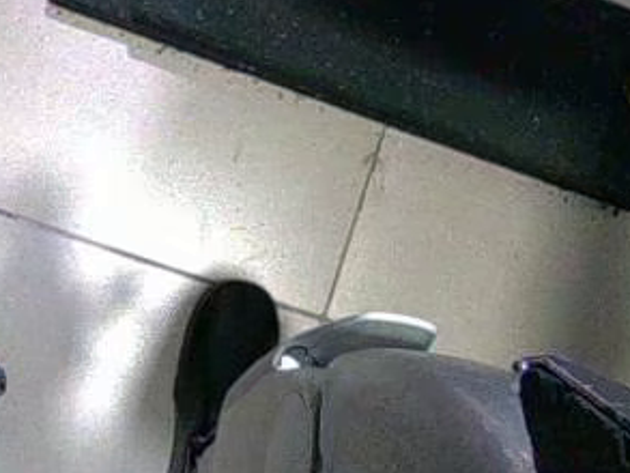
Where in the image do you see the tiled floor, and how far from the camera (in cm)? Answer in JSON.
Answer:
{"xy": [89, 188], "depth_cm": 64.6}

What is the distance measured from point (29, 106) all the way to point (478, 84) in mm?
337

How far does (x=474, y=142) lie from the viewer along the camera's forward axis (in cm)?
68.4

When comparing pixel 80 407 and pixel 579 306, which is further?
pixel 579 306

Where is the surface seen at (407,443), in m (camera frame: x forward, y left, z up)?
(0.198, -0.020, -0.046)

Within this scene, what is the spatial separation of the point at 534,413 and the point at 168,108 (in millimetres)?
574

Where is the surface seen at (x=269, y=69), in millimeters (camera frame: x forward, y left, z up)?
(657, 35, 125)

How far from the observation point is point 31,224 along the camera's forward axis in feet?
2.09

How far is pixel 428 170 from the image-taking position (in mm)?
694

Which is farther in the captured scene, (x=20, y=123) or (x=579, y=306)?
(x=579, y=306)

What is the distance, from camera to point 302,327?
672 millimetres

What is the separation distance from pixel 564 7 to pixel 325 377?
482mm

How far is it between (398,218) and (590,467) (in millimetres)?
595

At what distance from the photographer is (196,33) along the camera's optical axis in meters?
0.64

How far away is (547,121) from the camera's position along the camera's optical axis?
0.69m

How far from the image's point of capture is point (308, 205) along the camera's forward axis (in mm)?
676

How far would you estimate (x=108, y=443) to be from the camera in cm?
64.2
